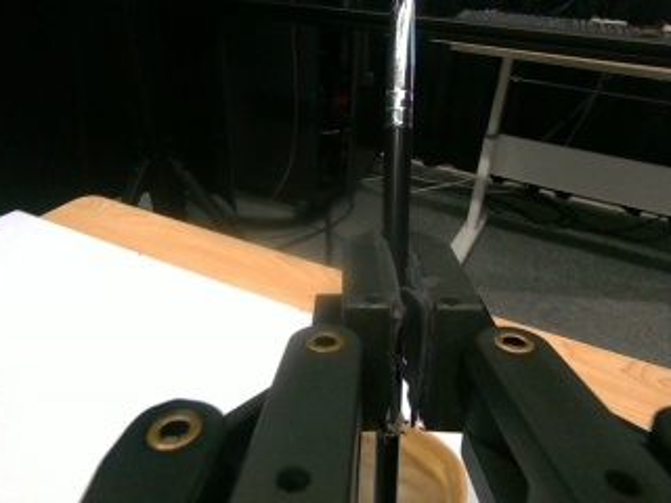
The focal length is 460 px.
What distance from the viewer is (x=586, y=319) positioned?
1.377 metres

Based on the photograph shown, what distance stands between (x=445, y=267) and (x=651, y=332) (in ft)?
5.165

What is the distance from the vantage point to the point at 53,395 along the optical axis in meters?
0.341

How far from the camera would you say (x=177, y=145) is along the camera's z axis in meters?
1.547

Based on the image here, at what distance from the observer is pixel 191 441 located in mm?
57

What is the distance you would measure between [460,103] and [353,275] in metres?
2.066

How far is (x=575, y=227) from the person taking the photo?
5.990 feet

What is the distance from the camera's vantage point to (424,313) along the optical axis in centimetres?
8.0

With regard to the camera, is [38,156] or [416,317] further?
[38,156]

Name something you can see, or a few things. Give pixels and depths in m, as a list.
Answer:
- stick [397, 158]: 0.103 m

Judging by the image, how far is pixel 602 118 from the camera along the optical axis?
1.510m

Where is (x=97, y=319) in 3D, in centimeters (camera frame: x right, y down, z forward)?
(-21.1, 6.1, 40.8)

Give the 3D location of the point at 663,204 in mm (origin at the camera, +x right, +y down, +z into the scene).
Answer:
(1037, -149, 1403)

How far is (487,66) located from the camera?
1.830 metres

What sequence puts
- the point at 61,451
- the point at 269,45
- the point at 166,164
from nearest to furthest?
the point at 61,451
the point at 269,45
the point at 166,164

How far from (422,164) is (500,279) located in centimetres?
90.4

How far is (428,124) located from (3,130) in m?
1.608

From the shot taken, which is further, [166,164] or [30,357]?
[166,164]
